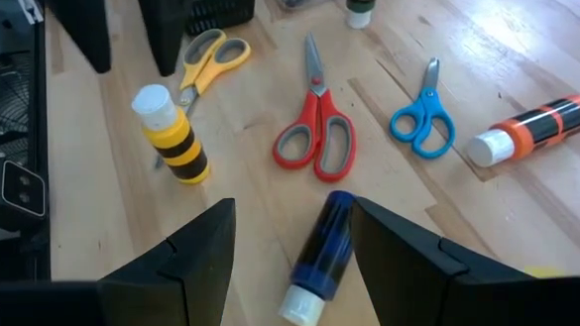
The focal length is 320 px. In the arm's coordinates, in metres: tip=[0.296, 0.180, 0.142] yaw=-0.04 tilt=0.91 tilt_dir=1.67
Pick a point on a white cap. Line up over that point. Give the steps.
White cap: pixel (302, 305)
Spot straight below the gripper: (316, 283)
Offset right in the image ≈ -0.010 m
Offset up in the image ≈ -0.013 m
Image right, in the arm's axes = (cos(yaw), sin(yaw)) = (cos(-0.04), sin(-0.04)) = (0.999, -0.040)
Image up, in the arm's axes = (-sin(yaw), cos(yaw)) = (0.040, 0.999)
Move = offset right * image right + offset up * image up = -0.010 * (0.999, -0.040) + (-0.013) * (0.040, 0.999) = (-0.011, -0.013) m
Target = tip + move = (0.296, 0.180) + (-0.011, -0.013) = (0.285, 0.167) m
Length of the move = sqrt((-0.011)^2 + (-0.013)^2) = 0.017 m
Lined up before the move (within 0.02 m)? 0.017 < 0.02, so yes
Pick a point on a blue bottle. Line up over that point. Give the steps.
Blue bottle: pixel (326, 252)
Spot straight below the gripper: (316, 283)
Offset right in the image ≈ 0.008 m
Offset up in the image ≈ 0.020 m
Image right, in the arm's axes = (cos(yaw), sin(yaw)) = (cos(-0.04), sin(-0.04)) = (0.999, -0.040)
Image up, in the arm's axes = (-sin(yaw), cos(yaw)) = (0.040, 0.999)
Move = offset right * image right + offset up * image up = 0.008 * (0.999, -0.040) + 0.020 * (0.040, 0.999) = (0.009, 0.020) m
Target = tip + move = (0.296, 0.180) + (0.009, 0.020) = (0.305, 0.200) m
Length of the move = sqrt(0.009^2 + 0.020^2) = 0.022 m
Lined up before the move (within 0.02 m)? 0.022 >= 0.02, so no
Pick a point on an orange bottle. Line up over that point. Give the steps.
Orange bottle: pixel (538, 128)
Spot straight below the gripper: (316, 283)
Offset right in the image ≈ 0.186 m
Offset up in the image ≈ 0.116 m
Image right, in the arm's axes = (cos(yaw), sin(yaw)) = (cos(-0.04), sin(-0.04)) = (0.999, -0.040)
Image up, in the arm's axes = (-sin(yaw), cos(yaw)) = (0.040, 0.999)
Move = offset right * image right + offset up * image up = 0.186 * (0.999, -0.040) + 0.116 * (0.040, 0.999) = (0.190, 0.108) m
Target = tip + move = (0.296, 0.180) + (0.190, 0.108) = (0.486, 0.288) m
Length of the move = sqrt(0.190^2 + 0.108^2) = 0.219 m
Lined up before the move (within 0.02 m)? 0.219 >= 0.02, so no
